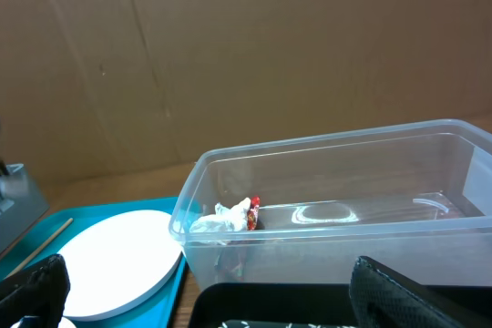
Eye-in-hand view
Operator: how much further forward from fingertips to the white plate near [122, 255]
Robot: 24 cm
Operator: In which direction and by how much should the end effector translate sideways to align with the white plate near [122, 255]?
Robot: Left 12 cm
